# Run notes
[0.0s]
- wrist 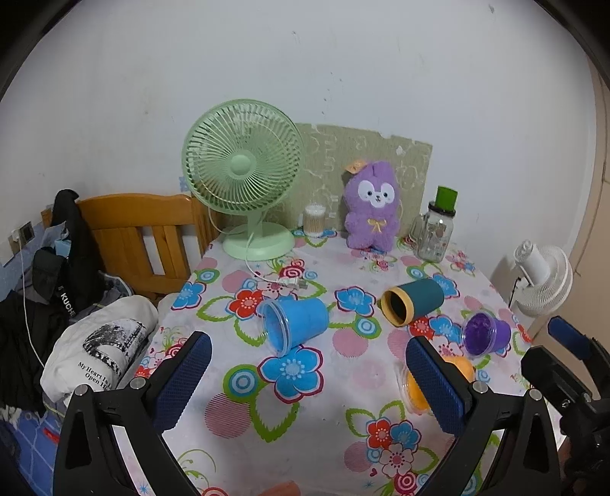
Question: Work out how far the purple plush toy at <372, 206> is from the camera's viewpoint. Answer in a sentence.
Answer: The purple plush toy at <372, 206> sits about 51.7 cm away.

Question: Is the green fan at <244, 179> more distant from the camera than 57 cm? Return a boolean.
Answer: False

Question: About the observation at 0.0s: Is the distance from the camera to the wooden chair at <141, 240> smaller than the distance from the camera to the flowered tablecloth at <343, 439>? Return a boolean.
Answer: False

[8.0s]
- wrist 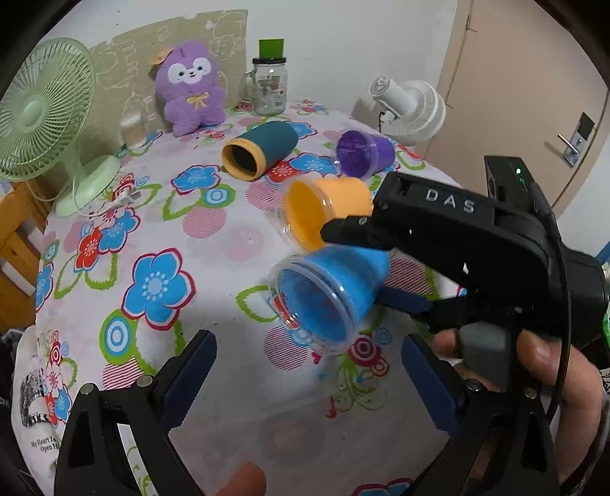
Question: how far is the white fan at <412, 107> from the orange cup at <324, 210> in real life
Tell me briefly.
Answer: Around 74.4 cm.

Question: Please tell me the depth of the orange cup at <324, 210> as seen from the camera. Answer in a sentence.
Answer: I'd say 19.1 cm.

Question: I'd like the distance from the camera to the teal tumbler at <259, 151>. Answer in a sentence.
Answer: The teal tumbler at <259, 151> sits about 26.1 cm away.

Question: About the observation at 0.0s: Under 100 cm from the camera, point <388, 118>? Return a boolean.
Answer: True

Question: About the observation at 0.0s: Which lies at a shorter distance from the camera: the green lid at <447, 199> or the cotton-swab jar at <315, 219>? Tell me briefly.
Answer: Closer: the green lid

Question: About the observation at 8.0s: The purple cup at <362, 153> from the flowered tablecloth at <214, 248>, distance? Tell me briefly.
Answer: 22.6 cm or so.

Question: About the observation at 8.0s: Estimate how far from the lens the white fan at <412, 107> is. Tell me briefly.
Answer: About 61.4 cm.

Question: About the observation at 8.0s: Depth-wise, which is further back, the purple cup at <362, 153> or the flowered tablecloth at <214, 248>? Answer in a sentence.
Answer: I think the purple cup.

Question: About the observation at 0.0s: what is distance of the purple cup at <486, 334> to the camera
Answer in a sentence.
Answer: I'd estimate 27.2 cm.

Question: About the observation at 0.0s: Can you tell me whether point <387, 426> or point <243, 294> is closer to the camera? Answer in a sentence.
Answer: I'd say point <387, 426>.

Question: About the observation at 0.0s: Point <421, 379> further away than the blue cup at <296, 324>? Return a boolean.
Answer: False

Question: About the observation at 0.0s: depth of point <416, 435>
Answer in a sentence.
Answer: It's roughly 20.2 cm from the lens.

